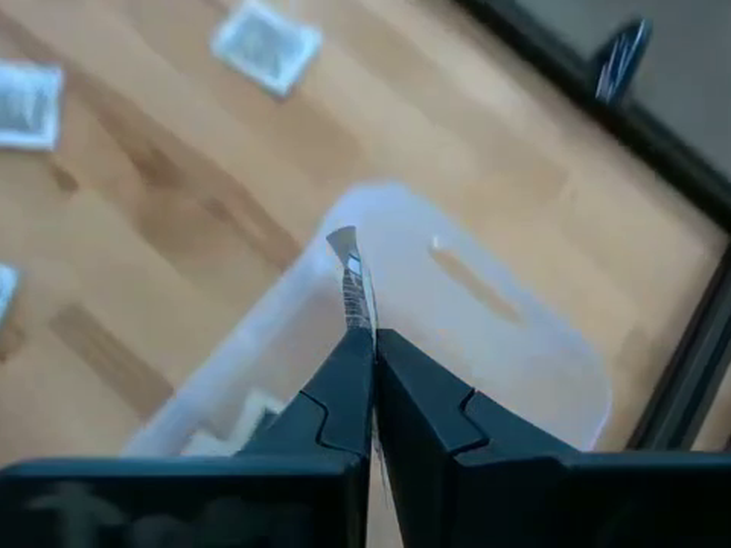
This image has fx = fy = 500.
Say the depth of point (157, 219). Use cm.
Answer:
26.0 cm.
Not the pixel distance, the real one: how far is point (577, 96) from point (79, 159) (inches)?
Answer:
Estimated: 12.7 in.
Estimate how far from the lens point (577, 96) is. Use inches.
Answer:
Approximately 13.9 in.
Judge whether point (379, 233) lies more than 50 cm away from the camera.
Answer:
no
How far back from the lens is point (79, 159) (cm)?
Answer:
Roughly 25.8 cm.
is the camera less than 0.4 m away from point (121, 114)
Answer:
yes
